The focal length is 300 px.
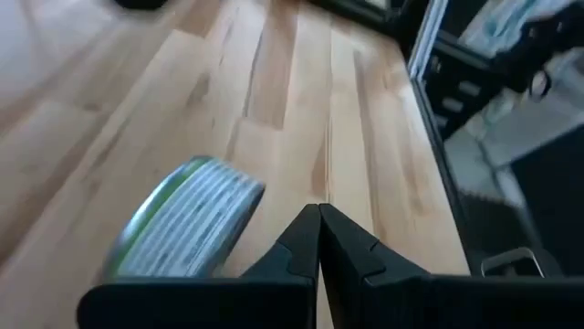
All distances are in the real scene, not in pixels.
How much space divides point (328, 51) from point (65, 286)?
0.372 meters

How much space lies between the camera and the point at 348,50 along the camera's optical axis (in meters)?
0.427

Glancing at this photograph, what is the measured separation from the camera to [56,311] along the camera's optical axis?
143 mm

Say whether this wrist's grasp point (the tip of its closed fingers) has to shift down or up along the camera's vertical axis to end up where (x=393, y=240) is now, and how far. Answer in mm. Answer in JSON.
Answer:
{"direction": "down", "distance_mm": 42}

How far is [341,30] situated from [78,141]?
1.294ft

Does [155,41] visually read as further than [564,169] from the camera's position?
No

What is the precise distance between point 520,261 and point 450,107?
0.444 m

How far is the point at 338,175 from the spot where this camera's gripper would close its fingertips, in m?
0.163

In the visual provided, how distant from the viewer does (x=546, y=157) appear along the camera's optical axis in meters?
1.843

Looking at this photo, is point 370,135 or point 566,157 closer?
point 370,135

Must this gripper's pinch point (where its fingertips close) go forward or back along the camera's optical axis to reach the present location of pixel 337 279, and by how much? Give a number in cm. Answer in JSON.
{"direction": "back", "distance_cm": 3.2}

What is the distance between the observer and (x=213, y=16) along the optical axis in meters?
0.353

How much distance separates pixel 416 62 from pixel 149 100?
15.23 inches

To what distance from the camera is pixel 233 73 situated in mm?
302

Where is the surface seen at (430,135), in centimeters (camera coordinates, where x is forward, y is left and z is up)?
(36.6, -16.9, 3.9)

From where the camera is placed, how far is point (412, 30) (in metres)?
0.487

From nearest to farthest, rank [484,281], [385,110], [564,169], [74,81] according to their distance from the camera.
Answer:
[484,281] < [74,81] < [385,110] < [564,169]

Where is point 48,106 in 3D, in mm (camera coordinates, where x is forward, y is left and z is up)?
(206, 173, 43)

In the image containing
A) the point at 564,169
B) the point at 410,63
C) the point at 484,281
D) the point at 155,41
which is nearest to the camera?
the point at 484,281

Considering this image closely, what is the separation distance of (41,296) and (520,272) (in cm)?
30.1

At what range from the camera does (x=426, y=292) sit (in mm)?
37

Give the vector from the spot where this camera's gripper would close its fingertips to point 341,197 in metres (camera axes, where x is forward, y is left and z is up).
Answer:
(0.144, -0.031, -0.007)

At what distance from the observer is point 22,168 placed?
0.176 meters

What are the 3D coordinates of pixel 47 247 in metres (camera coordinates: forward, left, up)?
(0.157, 0.132, -0.043)

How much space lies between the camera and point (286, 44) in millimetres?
374

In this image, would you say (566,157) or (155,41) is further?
(566,157)

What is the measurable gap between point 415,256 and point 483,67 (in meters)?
0.458
